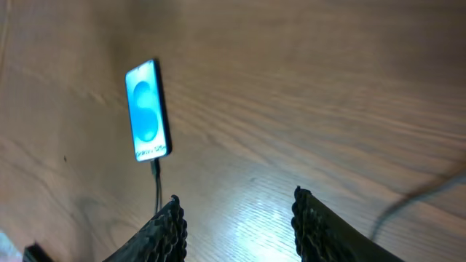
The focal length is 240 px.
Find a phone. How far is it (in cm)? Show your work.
Location: (144, 88)
Edges: (140, 65), (154, 158)
Apparent size = √((154 − 140)² + (158 − 65)²) = 94 px
Actual size ≈ 15.5 cm
Distance from the camera = focal length × actual size ÷ apparent size = 240 × 15.5 ÷ 94 = 39.6 cm
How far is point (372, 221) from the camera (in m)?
0.24
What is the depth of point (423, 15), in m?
0.22
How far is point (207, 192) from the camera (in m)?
0.33
